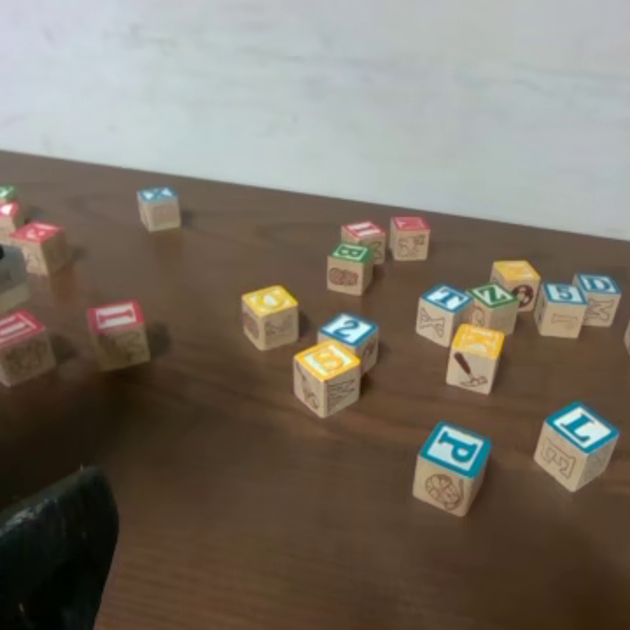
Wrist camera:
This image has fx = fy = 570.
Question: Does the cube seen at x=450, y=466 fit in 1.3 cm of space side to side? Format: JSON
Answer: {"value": false}

